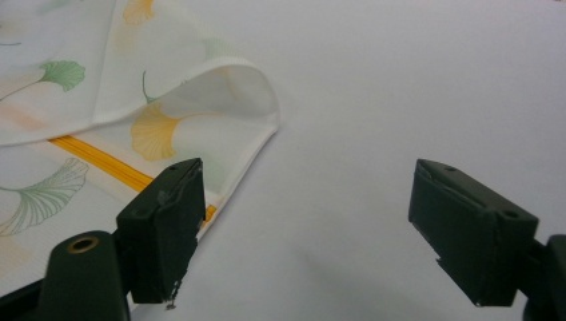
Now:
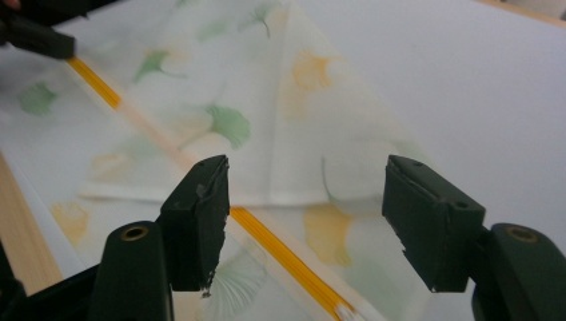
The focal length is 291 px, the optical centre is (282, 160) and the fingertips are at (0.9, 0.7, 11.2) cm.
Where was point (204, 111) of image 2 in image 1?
[37, 68]
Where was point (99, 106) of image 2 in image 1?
out of view
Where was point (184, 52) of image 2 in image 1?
[22, 25]
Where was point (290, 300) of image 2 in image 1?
[108, 195]
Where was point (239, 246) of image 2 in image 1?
[59, 166]
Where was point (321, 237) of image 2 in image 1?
[148, 141]
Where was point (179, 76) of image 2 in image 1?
[12, 45]
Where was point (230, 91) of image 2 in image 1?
[68, 48]
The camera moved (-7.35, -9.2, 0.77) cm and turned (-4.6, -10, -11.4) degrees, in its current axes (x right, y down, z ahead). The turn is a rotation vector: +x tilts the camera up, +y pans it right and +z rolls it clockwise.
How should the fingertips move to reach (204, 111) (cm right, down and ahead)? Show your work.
In image 1: (37, 68)
Lens distortion: small
Without the rotation = (37, 68) rotated by (4.6, 10, 11.4) degrees = (129, 15)
Shift in y = 15 - 111 = -96 px
Pixels from centre = 15 - 160 = -145 px
Depth = (focal length * move down - pixels from centre * move ahead) / shift = (291 * (-9.2) - (-145) * 0.77) / (-96) = (-2677.2 - (-111.65)) / (-96) = -2565.55 / (-96) = 26.7 cm
Right of the camera = (x - centre x) * depth / focal length = (204 - 282) * 26.7 / 291 = -7.2 cm
Down from the camera = (y - centre y) * depth / focal length = (111 - 160) * 26.7 / 291 = -4.5 cm
Offset = (right, down, depth) - fingertips = (-7.2, -4.5, 26.7) - (0.9, 0.7, 11.2) = (-8.1, -5.2, 15.5) cm
Is that point where the fingertips would close? no
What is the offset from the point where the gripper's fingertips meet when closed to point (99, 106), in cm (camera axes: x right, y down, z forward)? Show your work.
In image 1: out of view, so can't triangulate
Estimated depth: about 27.8 cm
Right of the camera = (x - centre x) * depth / focal length = (99 - 282) * 27.8 / 291 = -17.5 cm
Down from the camera = (y - centre y) * depth / focal length = (106 - 160) * 27.8 / 291 = -5.2 cm
Offset = (right, down, depth) - fingertips = (-17.5, -5.2, 27.8) - (0.9, 0.7, 11.2) = (-18.4, -5.9, 16.6) cm
Is that point where the fingertips would close? no
